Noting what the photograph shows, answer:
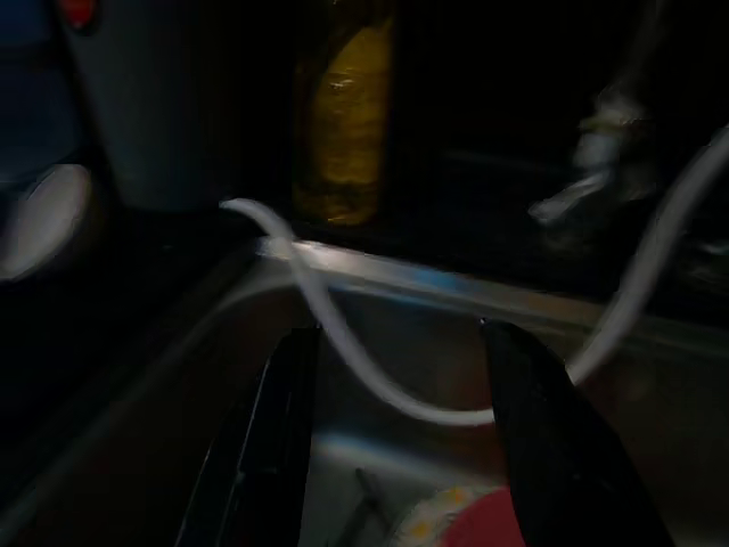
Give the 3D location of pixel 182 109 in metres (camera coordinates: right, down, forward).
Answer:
(-0.136, -0.116, 0.349)

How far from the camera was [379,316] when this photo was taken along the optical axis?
372 mm

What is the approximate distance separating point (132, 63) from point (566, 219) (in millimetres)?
323

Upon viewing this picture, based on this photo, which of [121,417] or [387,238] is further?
[387,238]

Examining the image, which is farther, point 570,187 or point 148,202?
point 148,202

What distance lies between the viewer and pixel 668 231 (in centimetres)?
29.2

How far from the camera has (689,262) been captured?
1.148ft

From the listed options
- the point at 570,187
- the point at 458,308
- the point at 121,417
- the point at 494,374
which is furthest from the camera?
the point at 458,308

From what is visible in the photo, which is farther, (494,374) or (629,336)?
(629,336)

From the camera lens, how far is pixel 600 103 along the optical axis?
31.9cm

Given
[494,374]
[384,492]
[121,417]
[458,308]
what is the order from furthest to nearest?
[384,492]
[458,308]
[121,417]
[494,374]

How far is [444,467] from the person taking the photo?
0.426 meters

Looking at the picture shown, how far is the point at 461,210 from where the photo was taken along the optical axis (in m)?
0.415

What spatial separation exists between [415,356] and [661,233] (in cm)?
19.5

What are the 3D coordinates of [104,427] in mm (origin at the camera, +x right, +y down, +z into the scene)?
(-142, 90, 252)

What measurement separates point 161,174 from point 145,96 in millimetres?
61

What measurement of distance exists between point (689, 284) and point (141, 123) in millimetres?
426

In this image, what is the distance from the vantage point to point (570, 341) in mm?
339

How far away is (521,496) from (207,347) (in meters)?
0.284

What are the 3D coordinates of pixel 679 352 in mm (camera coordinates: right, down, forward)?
(222, 62, 321)

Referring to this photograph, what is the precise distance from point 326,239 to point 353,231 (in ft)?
0.079

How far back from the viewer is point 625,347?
329 millimetres

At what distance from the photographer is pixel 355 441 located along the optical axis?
1.438ft
